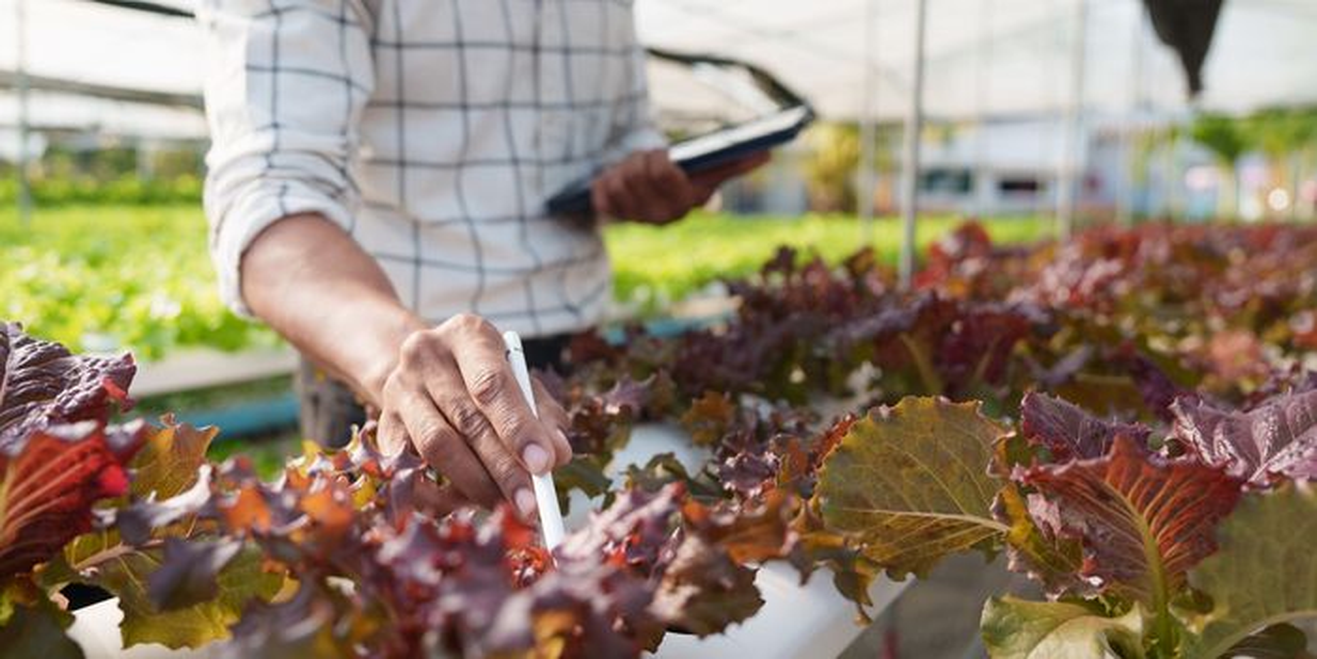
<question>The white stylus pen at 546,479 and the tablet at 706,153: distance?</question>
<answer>About 56.8 cm</answer>
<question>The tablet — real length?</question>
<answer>About 25.2 cm</answer>
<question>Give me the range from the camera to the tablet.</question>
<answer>About 134.4 cm</answer>
